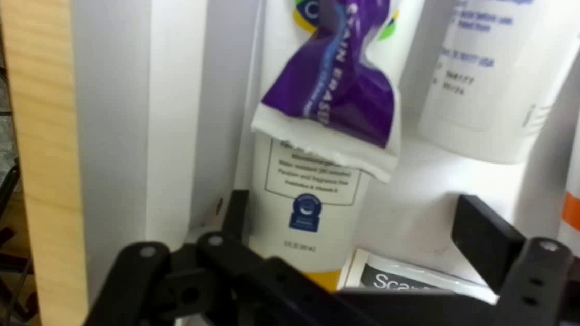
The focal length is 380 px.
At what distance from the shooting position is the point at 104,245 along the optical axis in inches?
4.40

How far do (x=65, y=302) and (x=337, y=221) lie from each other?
0.319 feet

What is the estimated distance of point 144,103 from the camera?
111mm

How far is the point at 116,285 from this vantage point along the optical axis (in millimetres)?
92

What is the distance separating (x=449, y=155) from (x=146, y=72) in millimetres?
119

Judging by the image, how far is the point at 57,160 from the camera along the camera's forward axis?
93mm

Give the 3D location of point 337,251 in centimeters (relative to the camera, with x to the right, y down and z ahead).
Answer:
(2.0, 3.8, 16.1)

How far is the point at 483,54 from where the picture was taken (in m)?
0.112

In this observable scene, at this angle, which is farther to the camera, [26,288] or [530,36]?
[26,288]

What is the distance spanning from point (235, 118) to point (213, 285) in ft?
0.226

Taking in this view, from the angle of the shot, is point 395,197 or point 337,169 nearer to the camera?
point 337,169

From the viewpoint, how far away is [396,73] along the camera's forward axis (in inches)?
5.36

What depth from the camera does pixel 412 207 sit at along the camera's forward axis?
0.166m

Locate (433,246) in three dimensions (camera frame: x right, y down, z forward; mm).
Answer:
(65, 38, 172)

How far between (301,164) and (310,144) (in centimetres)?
1.4

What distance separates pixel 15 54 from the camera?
0.272 feet

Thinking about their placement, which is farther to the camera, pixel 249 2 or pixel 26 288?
pixel 26 288

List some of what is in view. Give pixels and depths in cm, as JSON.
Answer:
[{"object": "white tube", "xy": [311, 207], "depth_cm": 15.0}, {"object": "white bottle", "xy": [497, 72], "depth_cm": 11.2}, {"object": "purple stain eraser tube", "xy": [342, 78], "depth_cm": 12.1}]
